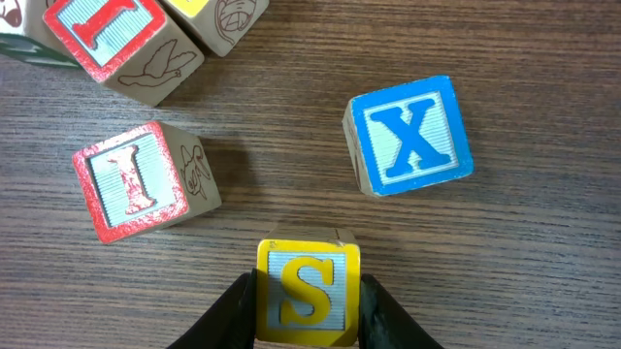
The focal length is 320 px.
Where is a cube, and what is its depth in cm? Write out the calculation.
Position in the image: (147, 183)
Edge pixels: (128, 131), (163, 227)
Span in the image = √((163 - 128)² + (227 - 131)²) = 102 px
Actual span ≈ 3.1 cm
Depth = focal length × actual span / span in the image = 320 × 3.1 / 102 = 9.7 cm
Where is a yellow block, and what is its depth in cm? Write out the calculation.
Position in the image: (307, 255)
Edge pixels: (257, 285), (359, 286)
Span in the image = √((359 - 257)² + (286 - 285)²) = 102 px
Actual span ≈ 2.8 cm
Depth = focal length × actual span / span in the image = 320 × 2.8 / 102 = 8.8 cm
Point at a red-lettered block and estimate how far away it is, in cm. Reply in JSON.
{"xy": [123, 39], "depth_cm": 9.4}
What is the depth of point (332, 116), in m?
0.123
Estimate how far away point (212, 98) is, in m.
0.126
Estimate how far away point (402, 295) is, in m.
0.121
